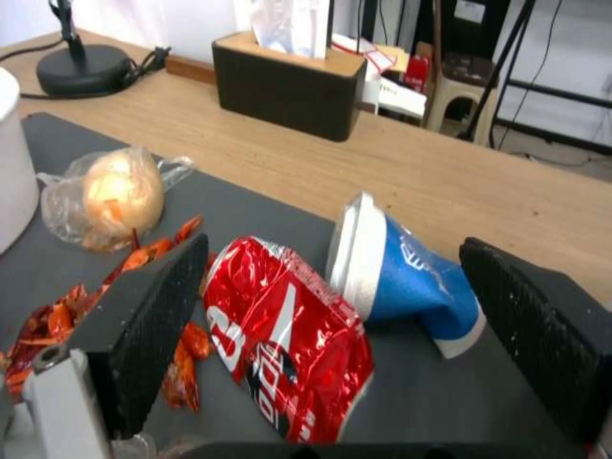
- the red wrapper at pixel column 287, row 333 camera depth (cm): 21.7
- the blue-and-white cup at pixel column 408, row 281 camera depth (cm): 21.4
- the point at column 125, row 29 camera depth (cm): 68.4
- the point at column 108, row 245 camera depth (cm): 31.1
- the point at column 270, row 334 camera depth (cm): 22.2
- the point at column 167, row 415 camera depth (cm): 21.8
